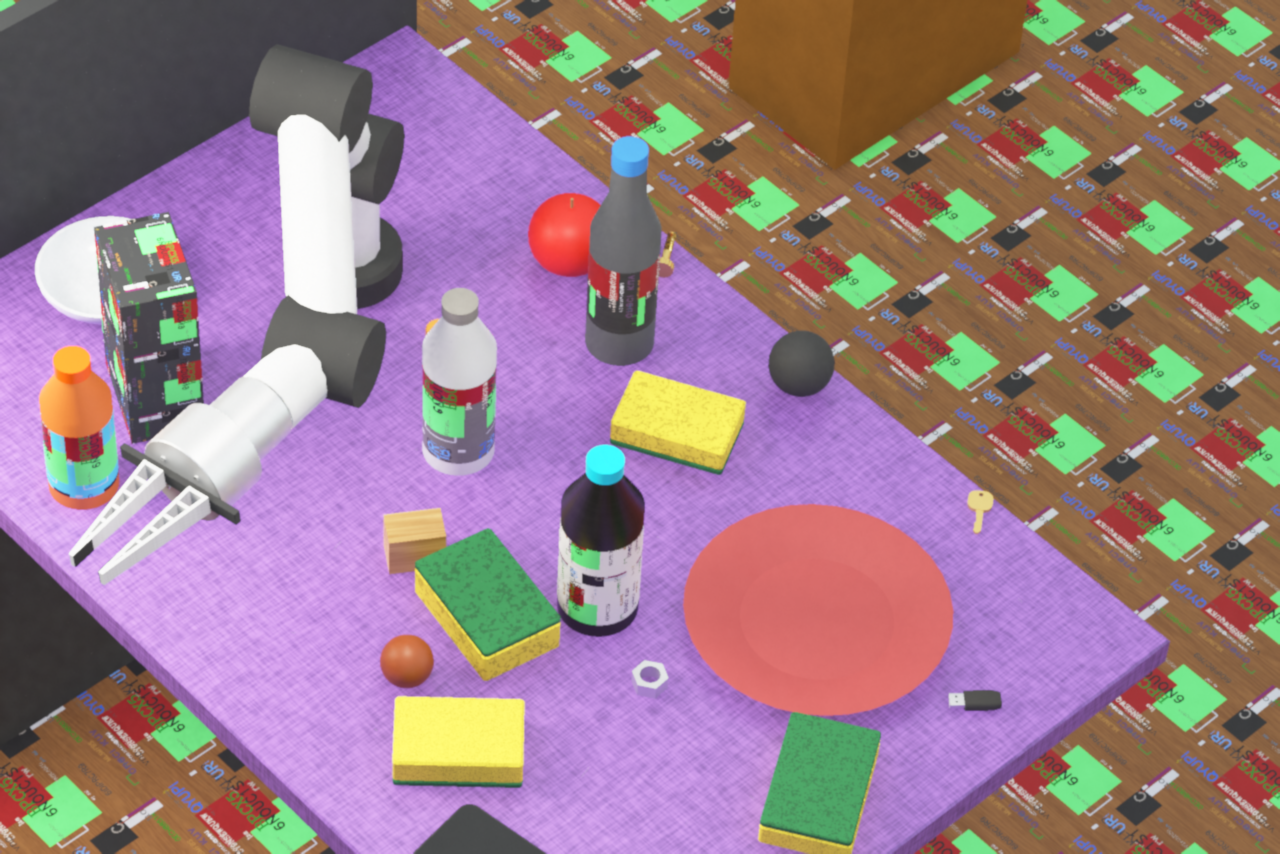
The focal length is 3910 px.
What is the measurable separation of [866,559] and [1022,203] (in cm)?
128.9

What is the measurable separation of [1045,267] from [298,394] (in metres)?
1.50

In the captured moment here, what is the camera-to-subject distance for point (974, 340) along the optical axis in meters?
4.29

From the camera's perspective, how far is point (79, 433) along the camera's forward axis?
3.15 m

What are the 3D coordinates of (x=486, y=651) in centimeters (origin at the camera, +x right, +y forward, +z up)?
(-12.2, 309.8, -17.8)

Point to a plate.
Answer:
[818,609]

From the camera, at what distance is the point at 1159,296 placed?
434.1cm

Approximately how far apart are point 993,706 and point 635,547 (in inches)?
12.36

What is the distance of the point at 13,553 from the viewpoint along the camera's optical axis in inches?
145.18

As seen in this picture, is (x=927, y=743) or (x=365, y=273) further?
(x=365, y=273)

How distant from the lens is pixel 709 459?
10.721 feet

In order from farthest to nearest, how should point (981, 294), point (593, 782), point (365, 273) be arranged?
1. point (981, 294)
2. point (365, 273)
3. point (593, 782)

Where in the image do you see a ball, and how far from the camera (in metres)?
(801, 363), 3.300 metres

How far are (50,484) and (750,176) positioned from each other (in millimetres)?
1401

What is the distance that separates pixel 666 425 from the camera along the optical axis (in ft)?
10.75

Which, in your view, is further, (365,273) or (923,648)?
(365,273)

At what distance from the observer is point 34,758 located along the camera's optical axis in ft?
12.66

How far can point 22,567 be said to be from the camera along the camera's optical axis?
3.71 meters

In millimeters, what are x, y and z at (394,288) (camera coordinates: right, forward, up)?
(-213, 3396, 120)
